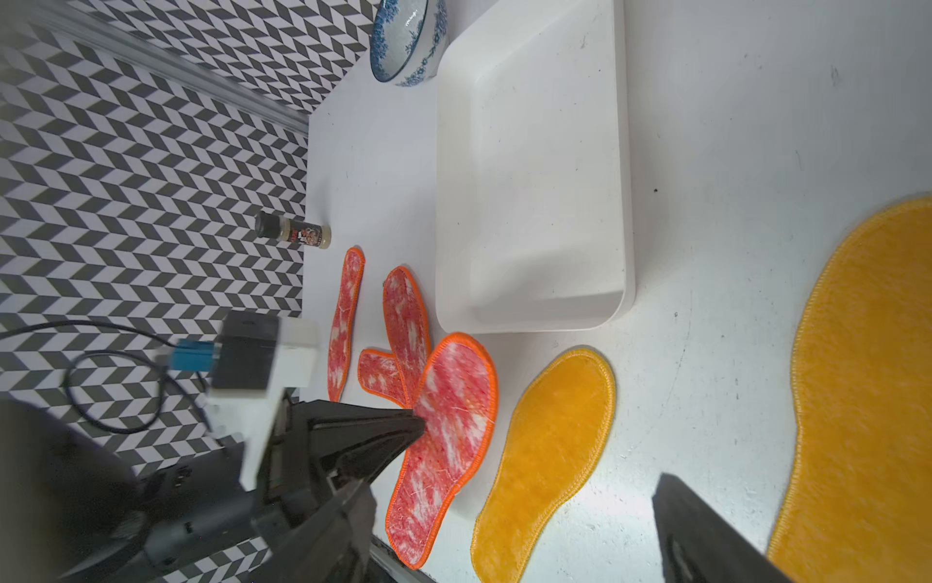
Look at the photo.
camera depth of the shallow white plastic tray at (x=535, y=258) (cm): 28.0
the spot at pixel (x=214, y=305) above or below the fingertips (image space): above
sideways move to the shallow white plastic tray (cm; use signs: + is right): 3.9
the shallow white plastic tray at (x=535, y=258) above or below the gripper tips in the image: above
